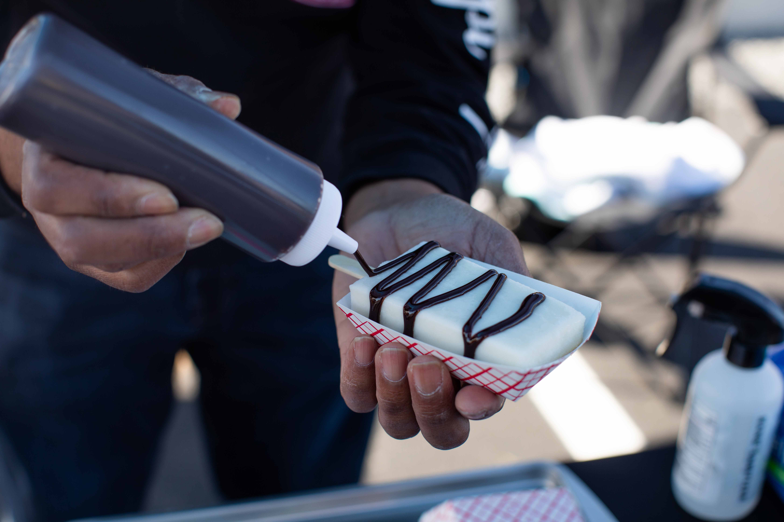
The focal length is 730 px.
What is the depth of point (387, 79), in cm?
54.2
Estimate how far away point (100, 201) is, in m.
0.286
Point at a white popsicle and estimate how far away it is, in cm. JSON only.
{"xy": [453, 314], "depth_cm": 38.0}
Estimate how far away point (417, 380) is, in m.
0.343
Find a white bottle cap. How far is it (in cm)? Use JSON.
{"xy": [322, 231], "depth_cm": 35.1}
